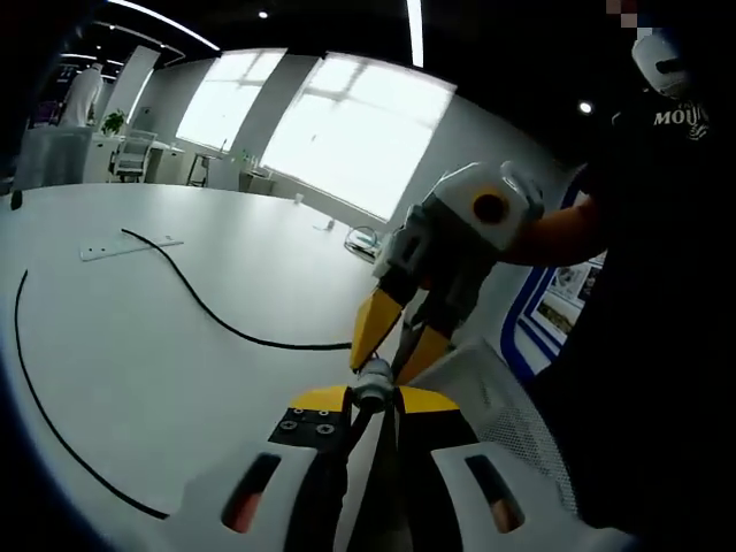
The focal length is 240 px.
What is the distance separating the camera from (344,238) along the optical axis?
56.66 inches

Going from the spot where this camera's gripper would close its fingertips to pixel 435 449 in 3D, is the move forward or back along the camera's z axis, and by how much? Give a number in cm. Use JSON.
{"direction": "back", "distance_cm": 5.6}

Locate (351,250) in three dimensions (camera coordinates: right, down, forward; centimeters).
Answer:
(-10.5, -14.6, 123.1)

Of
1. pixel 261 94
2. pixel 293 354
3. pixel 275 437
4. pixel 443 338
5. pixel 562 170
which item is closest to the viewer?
pixel 275 437

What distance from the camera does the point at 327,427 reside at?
7.3cm

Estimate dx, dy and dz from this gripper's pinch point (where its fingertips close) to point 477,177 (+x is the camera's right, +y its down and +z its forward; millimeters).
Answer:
(70, -129, 32)

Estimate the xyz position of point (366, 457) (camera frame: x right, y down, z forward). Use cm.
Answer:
(-0.7, 21.9, 24.0)

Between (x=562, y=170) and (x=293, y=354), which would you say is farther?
(x=562, y=170)

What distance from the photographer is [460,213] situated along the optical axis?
0.170 meters

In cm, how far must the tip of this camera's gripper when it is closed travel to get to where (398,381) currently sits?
2.3

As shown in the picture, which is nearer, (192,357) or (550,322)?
(192,357)

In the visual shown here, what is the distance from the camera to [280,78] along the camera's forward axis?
219.8cm

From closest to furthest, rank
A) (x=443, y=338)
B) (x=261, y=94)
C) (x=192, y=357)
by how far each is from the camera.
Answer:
(x=443, y=338) → (x=192, y=357) → (x=261, y=94)

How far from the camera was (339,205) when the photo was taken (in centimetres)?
242.3

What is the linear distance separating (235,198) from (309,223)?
1.557 feet

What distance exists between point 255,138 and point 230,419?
3200 mm

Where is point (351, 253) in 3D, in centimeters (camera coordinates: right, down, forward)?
(-10.0, -12.2, 117.2)

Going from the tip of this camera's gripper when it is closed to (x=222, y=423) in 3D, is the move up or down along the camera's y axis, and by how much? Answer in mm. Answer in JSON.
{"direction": "down", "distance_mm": 97}

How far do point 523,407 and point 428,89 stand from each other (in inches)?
113.02

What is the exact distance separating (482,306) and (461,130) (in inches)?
70.74

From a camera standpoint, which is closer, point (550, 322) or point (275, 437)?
point (275, 437)

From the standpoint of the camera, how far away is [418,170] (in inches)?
85.07

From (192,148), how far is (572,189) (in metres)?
5.040

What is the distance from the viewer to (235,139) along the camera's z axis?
2.477 metres

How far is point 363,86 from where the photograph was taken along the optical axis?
2117 mm

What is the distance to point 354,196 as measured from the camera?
2.415m

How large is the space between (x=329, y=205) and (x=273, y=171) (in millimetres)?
848
